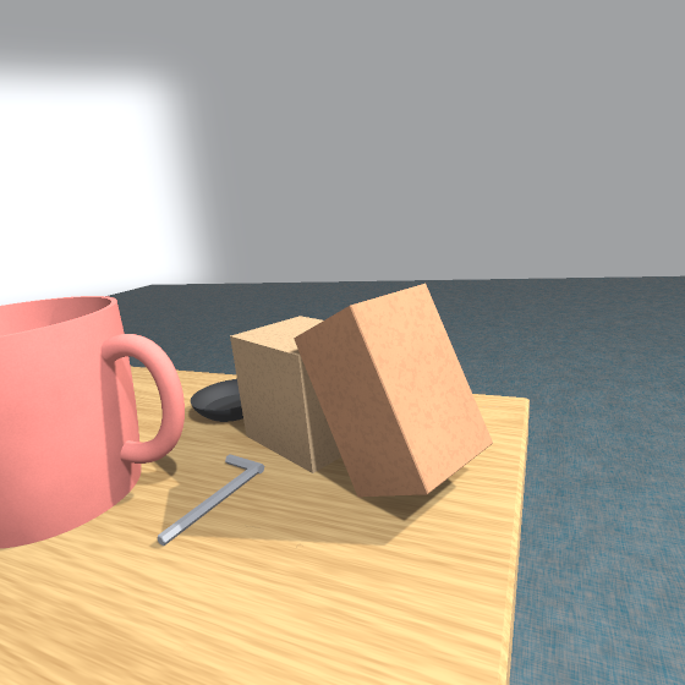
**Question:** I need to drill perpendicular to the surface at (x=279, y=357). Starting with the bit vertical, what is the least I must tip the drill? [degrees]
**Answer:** 89

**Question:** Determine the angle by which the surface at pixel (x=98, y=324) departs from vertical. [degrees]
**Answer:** 0

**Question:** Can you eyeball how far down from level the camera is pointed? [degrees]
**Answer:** 17

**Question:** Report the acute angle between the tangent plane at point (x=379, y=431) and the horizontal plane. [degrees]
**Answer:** 90

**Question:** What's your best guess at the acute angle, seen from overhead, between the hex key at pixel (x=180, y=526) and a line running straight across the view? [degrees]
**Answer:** 58

